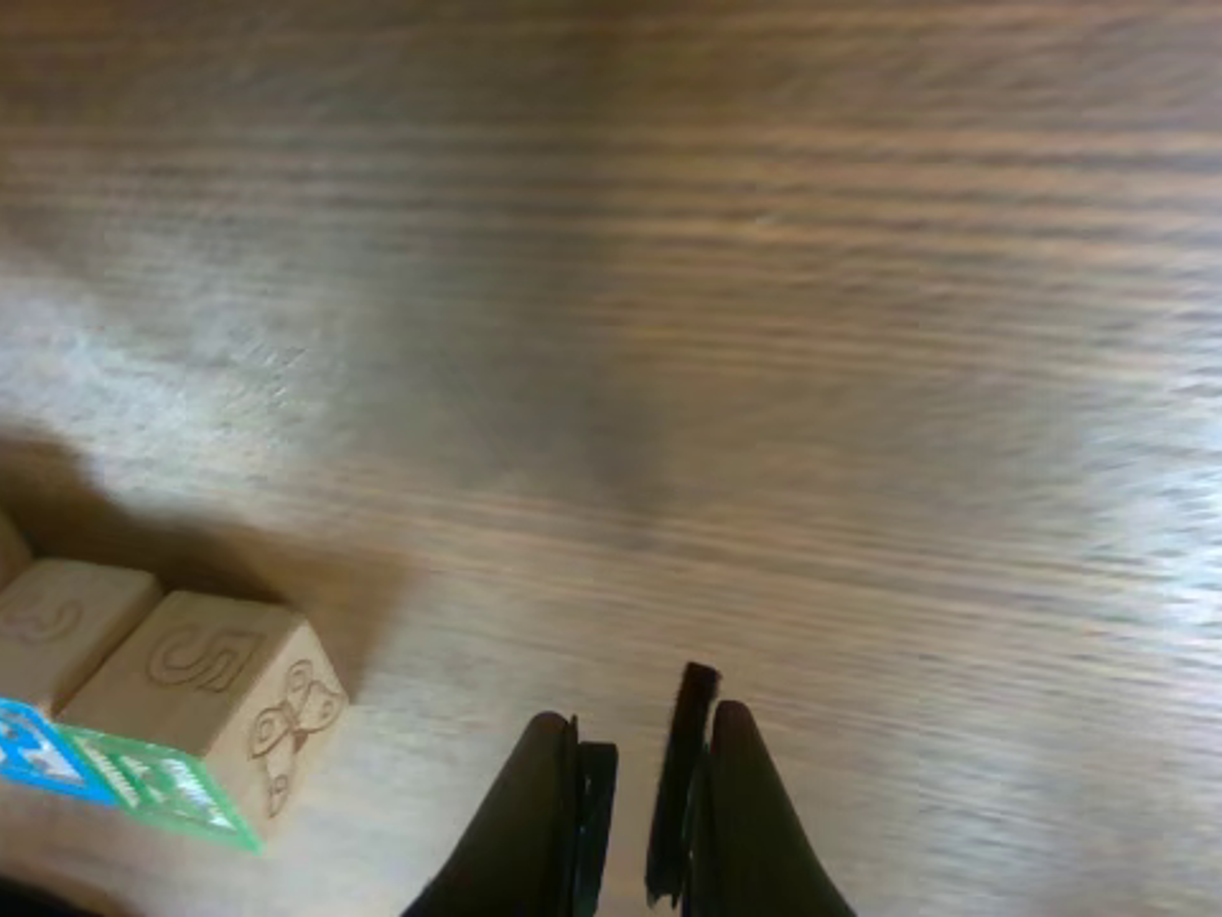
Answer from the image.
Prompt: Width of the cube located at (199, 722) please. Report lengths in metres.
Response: 0.038

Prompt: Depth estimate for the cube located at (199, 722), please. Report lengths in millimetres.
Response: 133

